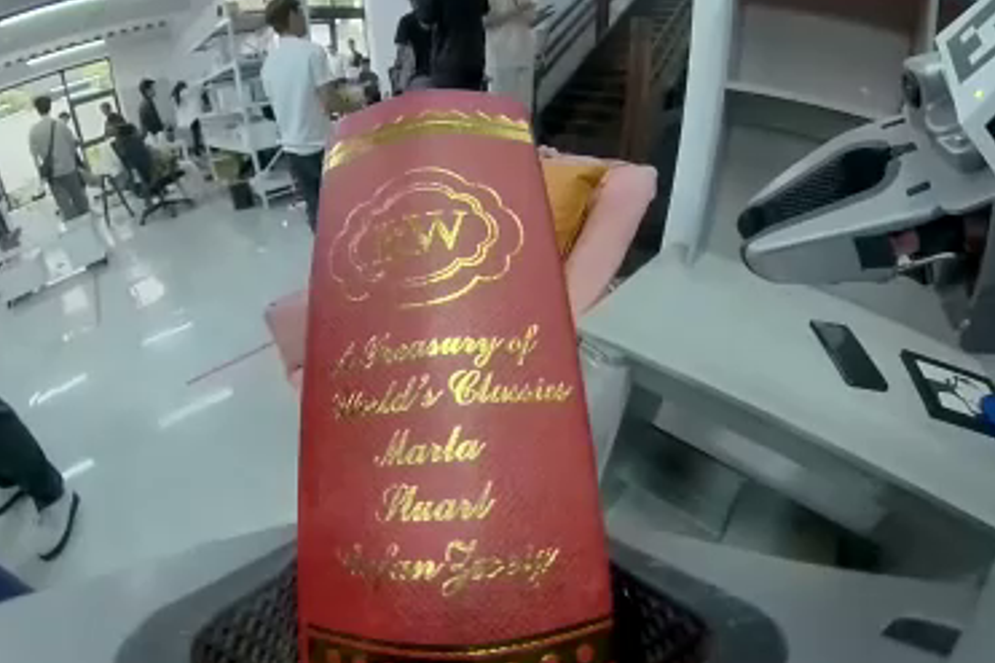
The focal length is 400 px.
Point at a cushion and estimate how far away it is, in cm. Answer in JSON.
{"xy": [575, 181], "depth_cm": 76.0}
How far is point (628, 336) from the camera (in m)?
0.572
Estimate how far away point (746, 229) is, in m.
0.209
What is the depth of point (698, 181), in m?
0.761
